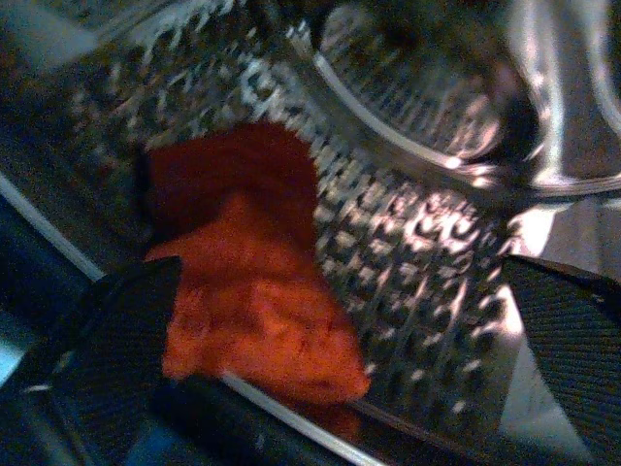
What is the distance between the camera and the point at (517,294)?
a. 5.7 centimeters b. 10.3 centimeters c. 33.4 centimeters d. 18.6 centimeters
b
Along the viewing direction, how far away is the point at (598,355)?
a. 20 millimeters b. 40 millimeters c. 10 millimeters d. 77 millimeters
d
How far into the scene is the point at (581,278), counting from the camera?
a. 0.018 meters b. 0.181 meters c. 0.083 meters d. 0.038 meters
c
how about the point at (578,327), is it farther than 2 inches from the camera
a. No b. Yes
b
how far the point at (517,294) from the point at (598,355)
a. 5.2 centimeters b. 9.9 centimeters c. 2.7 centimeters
c
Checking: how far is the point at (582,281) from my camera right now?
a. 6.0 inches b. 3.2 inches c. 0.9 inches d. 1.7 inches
b
